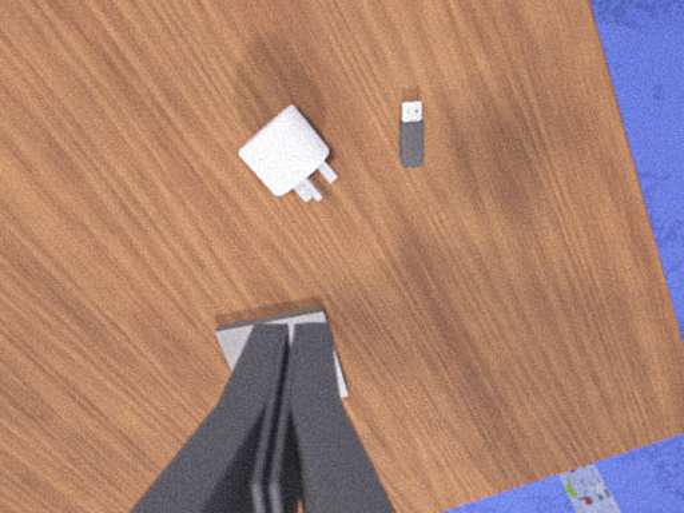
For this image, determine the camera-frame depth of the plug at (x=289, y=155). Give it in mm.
273 millimeters.
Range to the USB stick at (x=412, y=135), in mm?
Close to 297 millimeters.
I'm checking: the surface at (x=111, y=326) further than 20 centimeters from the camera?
Yes
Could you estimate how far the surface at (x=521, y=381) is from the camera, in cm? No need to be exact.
It's about 40 centimeters away.
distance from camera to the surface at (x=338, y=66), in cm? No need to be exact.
Looks like 29 centimeters.
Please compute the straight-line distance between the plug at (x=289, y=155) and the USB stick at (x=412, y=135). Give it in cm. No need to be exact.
I get 8 centimeters.
